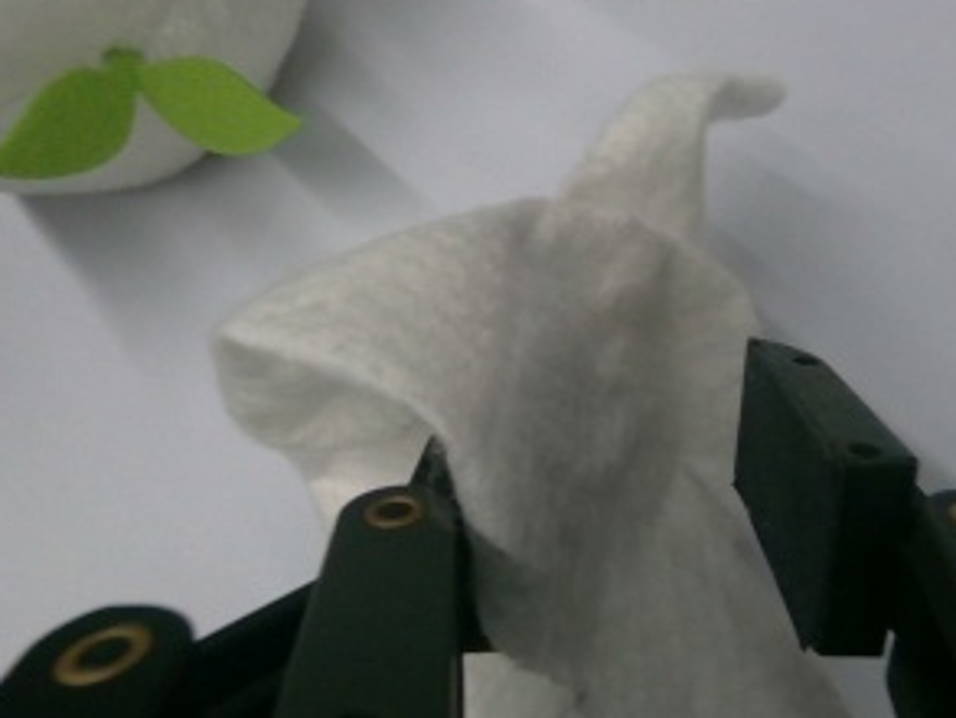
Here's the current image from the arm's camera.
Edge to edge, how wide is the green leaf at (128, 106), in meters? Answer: 0.018 meters
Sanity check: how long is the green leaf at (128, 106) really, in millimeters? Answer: 34 millimeters
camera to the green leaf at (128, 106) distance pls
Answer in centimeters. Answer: 15.1 centimeters
